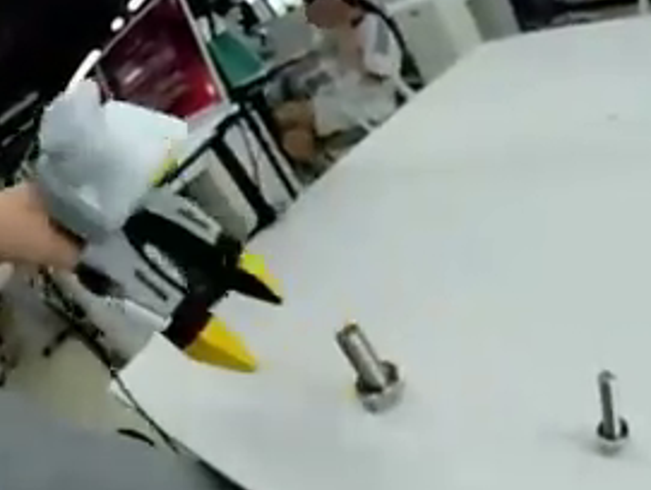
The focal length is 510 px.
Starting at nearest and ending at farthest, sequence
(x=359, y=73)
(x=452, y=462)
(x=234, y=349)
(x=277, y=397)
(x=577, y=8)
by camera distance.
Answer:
(x=452, y=462)
(x=234, y=349)
(x=277, y=397)
(x=359, y=73)
(x=577, y=8)

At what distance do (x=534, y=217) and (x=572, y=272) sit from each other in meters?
0.103

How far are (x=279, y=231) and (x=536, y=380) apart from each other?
1.698 ft

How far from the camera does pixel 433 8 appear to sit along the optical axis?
342.3 cm

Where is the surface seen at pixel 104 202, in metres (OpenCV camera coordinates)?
(-0.118, -0.026, 0.257)

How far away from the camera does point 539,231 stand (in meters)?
0.454

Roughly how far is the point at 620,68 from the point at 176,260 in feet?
2.504

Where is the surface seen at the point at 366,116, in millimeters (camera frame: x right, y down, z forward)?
(203, -637, 2452)

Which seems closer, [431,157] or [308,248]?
[308,248]

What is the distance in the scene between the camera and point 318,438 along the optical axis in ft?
1.208

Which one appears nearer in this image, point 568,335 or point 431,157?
point 568,335

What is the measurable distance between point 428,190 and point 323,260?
6.36 inches

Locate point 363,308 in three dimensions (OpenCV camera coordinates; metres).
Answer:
(0.037, 0.061, 0.489)

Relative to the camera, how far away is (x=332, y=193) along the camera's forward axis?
799mm

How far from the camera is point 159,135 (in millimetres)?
268

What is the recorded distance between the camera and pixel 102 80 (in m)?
1.027

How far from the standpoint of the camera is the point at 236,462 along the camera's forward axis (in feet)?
1.273

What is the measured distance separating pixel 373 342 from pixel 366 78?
2179mm

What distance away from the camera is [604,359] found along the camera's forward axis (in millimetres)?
298

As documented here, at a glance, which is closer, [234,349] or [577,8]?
[234,349]

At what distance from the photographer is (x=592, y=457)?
245 millimetres

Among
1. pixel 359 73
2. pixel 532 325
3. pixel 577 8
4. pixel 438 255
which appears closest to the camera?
pixel 532 325

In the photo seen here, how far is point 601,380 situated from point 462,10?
400.8 centimetres
